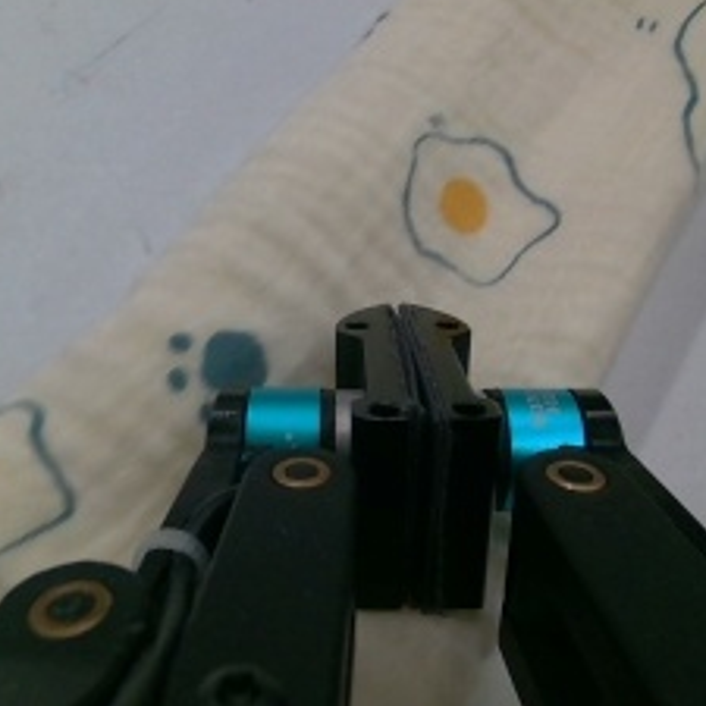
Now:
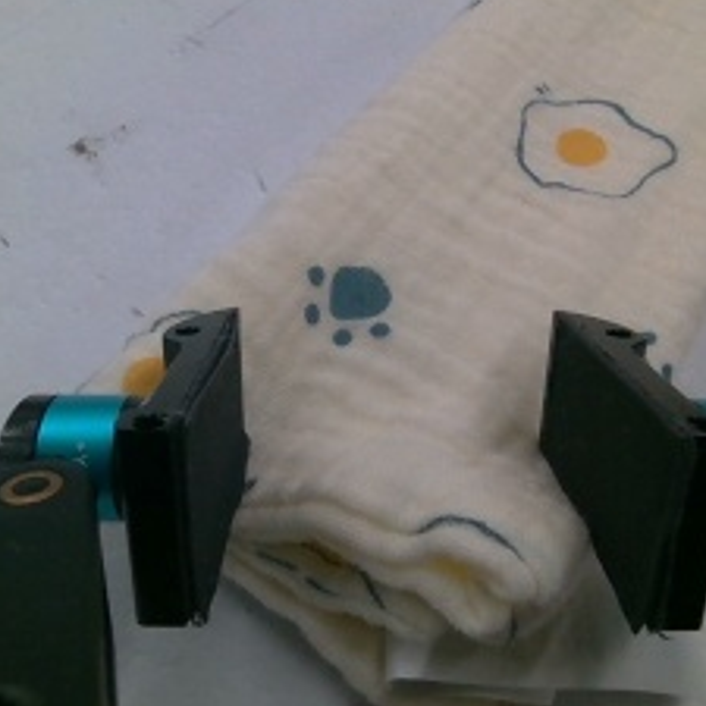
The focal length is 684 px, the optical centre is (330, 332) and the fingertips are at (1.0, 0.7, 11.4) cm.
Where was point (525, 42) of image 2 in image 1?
[418, 68]
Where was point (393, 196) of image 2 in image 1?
[272, 256]
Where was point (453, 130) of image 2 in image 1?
[337, 171]
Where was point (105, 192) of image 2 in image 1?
out of view
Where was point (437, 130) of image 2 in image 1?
[318, 174]
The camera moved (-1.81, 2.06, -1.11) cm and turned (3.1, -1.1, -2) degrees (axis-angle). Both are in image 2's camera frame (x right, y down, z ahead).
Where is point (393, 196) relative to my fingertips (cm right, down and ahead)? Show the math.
Match in image 1: (272, 256)
Lens distortion: small
With the camera's turn undone = (272, 256) rotated by (-3.1, 1.1, 2) degrees = (287, 292)
Disparity in x = 287 − 393 = -106 px
Pixels from centre = 287 − 330 = -43 px
Depth = (focal length × move right − pixels from centre × move ahead) ÷ disparity = (684 × (-1.81) − (-43) × (-1.11)) ÷ (-106) = (-1238.04 − 47.73) ÷ (-106) = -1285.77 ÷ (-106) = 12.1 cm
Right of the camera = (x − centre x) × depth ÷ focal length = (393 − 330) × 12.1 ÷ 684 = 1.1 cm
Down from the camera = (y − centre y) × depth ÷ focal length = (196 − 332) × 12.1 ÷ 684 = -2.4 cm
Offset = (right, down, depth) − fingertips = (1.1, -2.4, 12.1) − (1.0, 0.7, 11.4) = (0.1, -3.1, 0.7) cm
Would closing now pinch that exact spot? no
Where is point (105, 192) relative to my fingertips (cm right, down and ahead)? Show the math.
Match in image 1: out of view, so can't triangulate
Depth ≈ 14.1 cm
Right of the camera = (x − centre x) × depth ÷ focal length = (105 − 330) × 14.1 ÷ 684 = -4.6 cm
Down from the camera = (y − centre y) × depth ÷ focal length = (192 − 332) × 14.1 ÷ 684 = -2.9 cm
Offset = (right, down, depth) − fingertips = (-4.6, -2.9, 14.1) − (1.0, 0.7, 11.4) = (-5.6, -3.6, 2.7) cm
Would closing now pinch that exact spot? no
